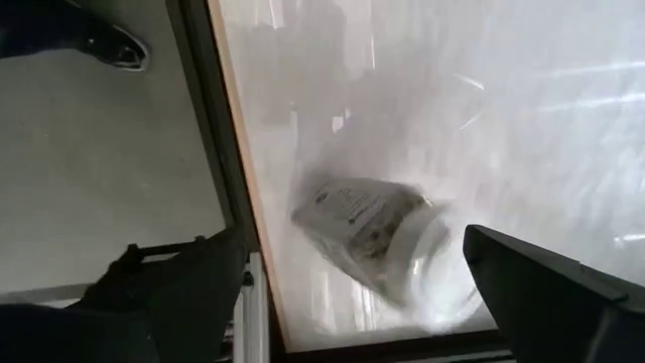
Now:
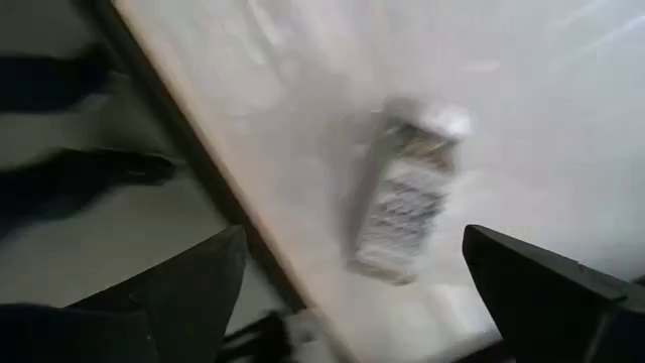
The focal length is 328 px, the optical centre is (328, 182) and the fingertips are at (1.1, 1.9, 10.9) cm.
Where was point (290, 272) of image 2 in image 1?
[256, 203]
